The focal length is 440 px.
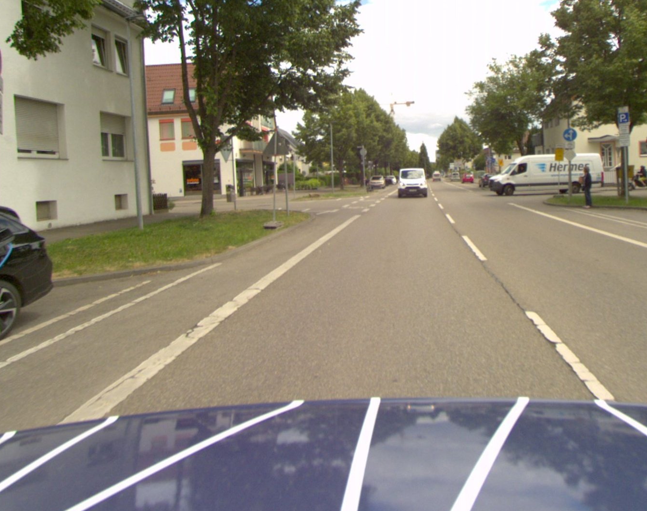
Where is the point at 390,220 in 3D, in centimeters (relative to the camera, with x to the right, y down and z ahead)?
(255, -132, 1590)

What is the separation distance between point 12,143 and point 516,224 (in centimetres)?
1448

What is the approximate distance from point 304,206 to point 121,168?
10.4m

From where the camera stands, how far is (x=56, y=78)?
13.7 m

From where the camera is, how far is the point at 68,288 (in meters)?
7.36

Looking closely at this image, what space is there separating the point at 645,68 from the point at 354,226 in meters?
14.9

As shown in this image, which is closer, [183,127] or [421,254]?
[421,254]

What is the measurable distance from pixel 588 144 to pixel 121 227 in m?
34.3

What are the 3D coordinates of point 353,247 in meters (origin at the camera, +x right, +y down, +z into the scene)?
(0.77, -0.23, 10.47)

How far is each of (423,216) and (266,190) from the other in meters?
28.0

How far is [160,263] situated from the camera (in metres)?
9.05

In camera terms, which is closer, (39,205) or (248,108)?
(39,205)

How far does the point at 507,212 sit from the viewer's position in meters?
16.8

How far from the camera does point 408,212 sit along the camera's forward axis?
737 inches

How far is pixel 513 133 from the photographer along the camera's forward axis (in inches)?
1560

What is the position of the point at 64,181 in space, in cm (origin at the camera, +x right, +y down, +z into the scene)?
(-779, -238, 1430)

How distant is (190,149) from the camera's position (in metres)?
34.8

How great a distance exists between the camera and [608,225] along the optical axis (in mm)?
12053

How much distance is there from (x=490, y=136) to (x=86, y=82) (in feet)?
110

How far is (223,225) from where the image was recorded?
15.1 metres

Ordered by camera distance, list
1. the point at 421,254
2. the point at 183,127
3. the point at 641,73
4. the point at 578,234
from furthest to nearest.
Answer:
the point at 183,127
the point at 641,73
the point at 578,234
the point at 421,254

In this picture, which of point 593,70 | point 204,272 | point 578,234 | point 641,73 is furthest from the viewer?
point 641,73

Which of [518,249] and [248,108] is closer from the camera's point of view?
[518,249]
